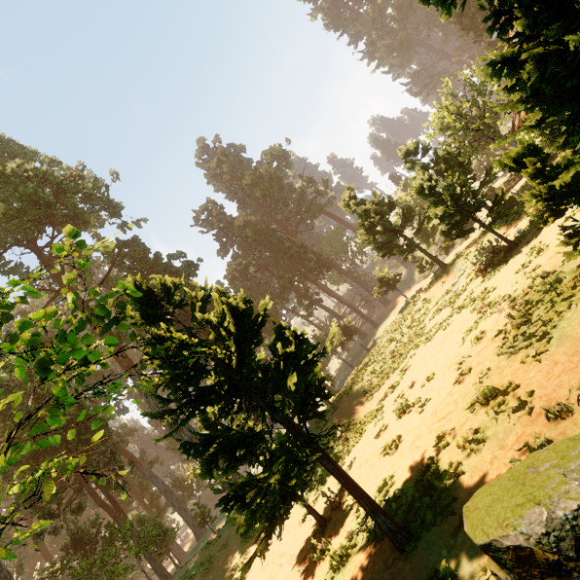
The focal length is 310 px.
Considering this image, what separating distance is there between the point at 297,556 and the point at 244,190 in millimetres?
52174

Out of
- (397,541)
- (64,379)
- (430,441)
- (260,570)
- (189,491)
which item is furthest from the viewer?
(189,491)

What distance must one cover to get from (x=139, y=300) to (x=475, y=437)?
873 cm

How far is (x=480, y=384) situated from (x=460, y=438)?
2.01m

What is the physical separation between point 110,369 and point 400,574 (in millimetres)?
49516

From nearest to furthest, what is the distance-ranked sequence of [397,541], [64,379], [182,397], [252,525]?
1. [252,525]
2. [397,541]
3. [64,379]
4. [182,397]

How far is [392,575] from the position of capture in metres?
6.23

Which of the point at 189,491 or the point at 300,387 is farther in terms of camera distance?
the point at 189,491

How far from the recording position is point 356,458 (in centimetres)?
1347

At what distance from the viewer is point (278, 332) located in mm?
6786

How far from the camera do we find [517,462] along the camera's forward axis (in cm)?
563

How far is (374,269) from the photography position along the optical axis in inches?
3041

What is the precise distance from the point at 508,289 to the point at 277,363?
11.1 meters

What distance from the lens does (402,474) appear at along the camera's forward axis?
29.5ft

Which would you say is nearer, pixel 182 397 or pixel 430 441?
pixel 182 397

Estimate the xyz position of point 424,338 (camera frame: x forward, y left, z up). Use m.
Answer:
(18.44, -7.87, -2.81)

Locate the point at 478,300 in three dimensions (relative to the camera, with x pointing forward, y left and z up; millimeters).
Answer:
(14993, -8915, -475)

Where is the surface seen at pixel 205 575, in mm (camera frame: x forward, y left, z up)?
(15672, 4281, -14442)

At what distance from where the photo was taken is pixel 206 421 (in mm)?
12211

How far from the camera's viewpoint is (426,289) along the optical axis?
2705 centimetres

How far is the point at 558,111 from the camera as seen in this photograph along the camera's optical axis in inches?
133

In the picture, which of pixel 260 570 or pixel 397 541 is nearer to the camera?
pixel 397 541

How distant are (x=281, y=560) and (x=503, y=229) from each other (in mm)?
22004
